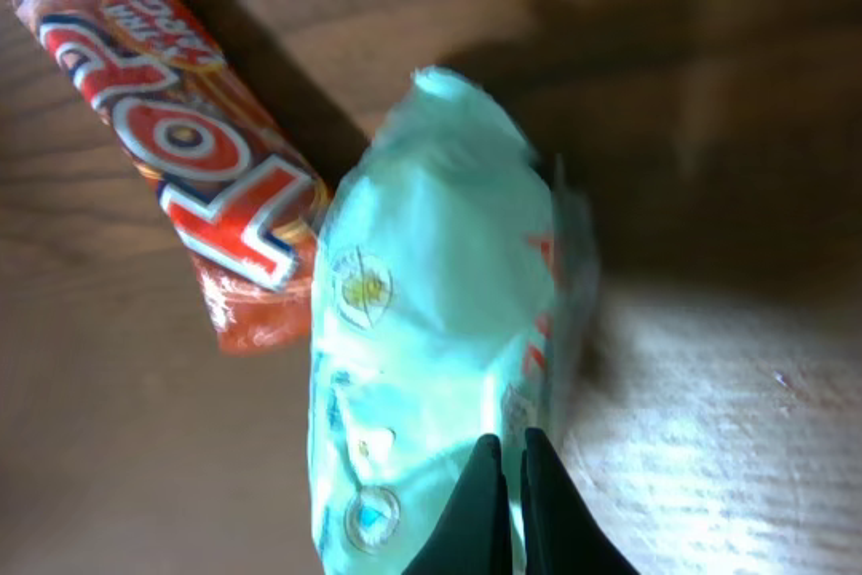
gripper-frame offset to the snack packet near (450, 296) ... left by 1 centimeter, up by 3 centimeters, forward by 1 centimeter
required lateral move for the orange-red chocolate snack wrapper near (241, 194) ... left
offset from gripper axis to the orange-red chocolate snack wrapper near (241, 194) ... left by 6 centimeters, up by 4 centimeters
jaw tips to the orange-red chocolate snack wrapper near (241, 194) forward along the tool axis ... 5 centimeters
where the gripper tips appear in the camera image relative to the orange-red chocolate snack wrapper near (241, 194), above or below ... below
